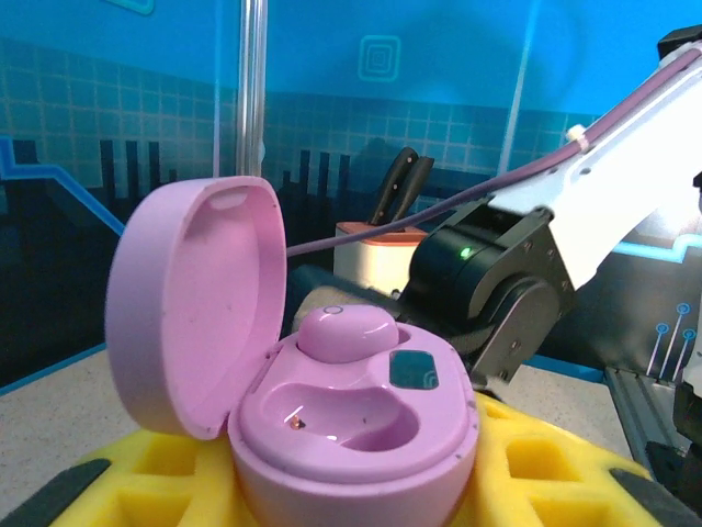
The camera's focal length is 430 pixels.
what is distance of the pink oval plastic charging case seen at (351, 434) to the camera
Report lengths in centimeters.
approx. 6.8 cm

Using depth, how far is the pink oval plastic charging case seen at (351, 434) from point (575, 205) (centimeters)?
approx. 19.8 cm

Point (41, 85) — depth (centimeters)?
approx. 51.5 cm

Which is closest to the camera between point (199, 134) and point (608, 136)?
point (608, 136)

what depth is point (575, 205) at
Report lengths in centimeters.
approx. 21.8 cm

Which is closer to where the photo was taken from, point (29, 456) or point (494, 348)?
point (494, 348)

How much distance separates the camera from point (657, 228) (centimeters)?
approx. 65.4 cm

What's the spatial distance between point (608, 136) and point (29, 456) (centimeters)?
approx. 56.1 cm

